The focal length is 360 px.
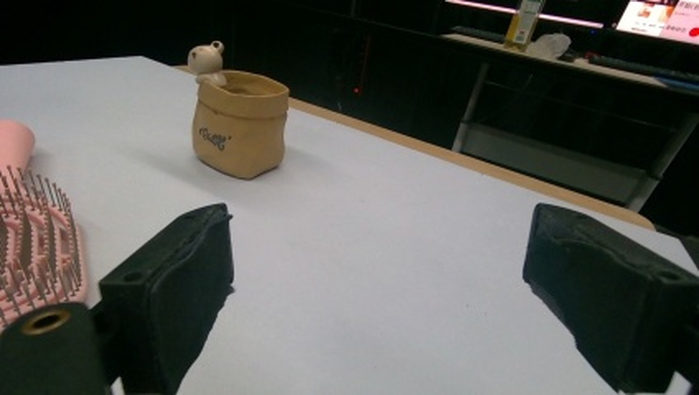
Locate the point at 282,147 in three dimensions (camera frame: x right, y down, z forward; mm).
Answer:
(-62, -47, 339)

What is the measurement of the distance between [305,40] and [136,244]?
1.44 m

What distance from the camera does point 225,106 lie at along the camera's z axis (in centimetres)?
28.8

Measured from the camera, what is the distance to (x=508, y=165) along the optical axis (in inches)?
65.93

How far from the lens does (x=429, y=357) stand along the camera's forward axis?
193 millimetres

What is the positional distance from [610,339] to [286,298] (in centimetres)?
17.1

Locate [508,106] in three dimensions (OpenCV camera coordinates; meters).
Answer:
(0.731, -0.417, 1.633)

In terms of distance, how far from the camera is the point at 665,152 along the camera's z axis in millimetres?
1366

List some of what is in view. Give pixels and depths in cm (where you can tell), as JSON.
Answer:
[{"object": "pouch", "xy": [239, 124], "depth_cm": 29.3}, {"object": "brush", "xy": [37, 242]}]

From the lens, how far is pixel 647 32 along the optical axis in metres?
1.27

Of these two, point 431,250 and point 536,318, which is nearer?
point 536,318

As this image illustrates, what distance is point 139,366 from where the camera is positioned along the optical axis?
0.06 m

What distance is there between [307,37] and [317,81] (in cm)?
19.0

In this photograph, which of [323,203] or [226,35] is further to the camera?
[226,35]

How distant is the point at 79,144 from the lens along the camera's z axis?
325 millimetres

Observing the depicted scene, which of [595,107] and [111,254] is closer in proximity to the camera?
[111,254]

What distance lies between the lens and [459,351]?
20.0cm

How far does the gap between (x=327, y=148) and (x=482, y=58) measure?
83.2 cm
